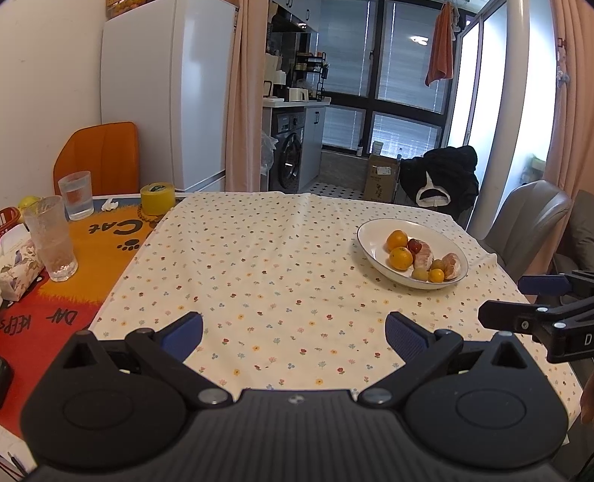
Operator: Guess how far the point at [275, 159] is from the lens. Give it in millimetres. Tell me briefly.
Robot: The point at [275, 159] has a depth from the camera of 1837 mm.
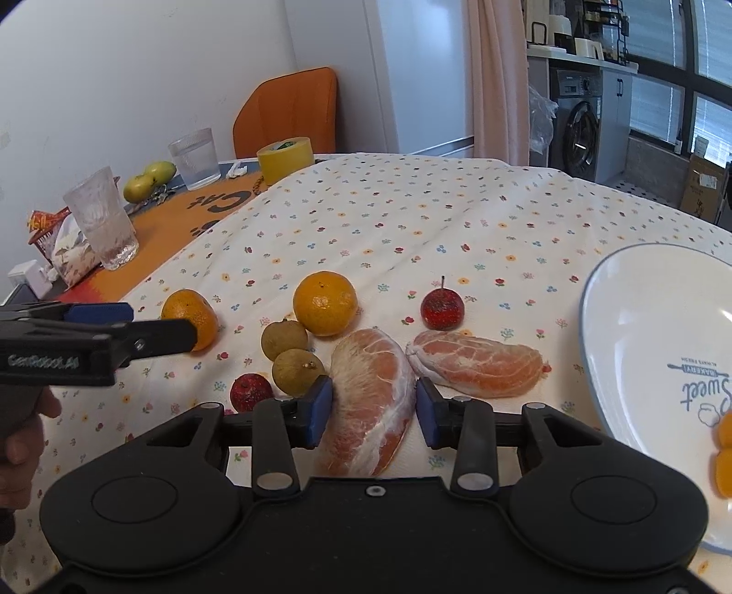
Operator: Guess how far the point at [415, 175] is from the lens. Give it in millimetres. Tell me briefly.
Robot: The point at [415, 175] has a depth from the camera of 396 mm.
